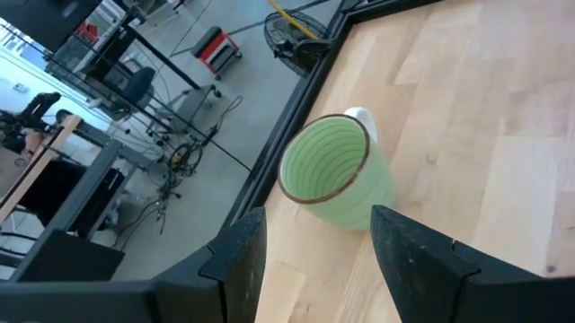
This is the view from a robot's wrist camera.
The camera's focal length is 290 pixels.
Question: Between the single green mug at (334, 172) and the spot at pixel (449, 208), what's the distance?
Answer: 0.11 m

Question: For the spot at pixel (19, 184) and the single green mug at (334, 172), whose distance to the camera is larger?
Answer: I'd go with the spot at pixel (19, 184).

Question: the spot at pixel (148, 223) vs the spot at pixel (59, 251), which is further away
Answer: The spot at pixel (148, 223) is further.

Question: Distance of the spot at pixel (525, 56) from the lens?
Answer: Close to 0.30 m.

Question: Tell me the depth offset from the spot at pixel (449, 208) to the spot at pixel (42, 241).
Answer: Estimated 1.51 m.

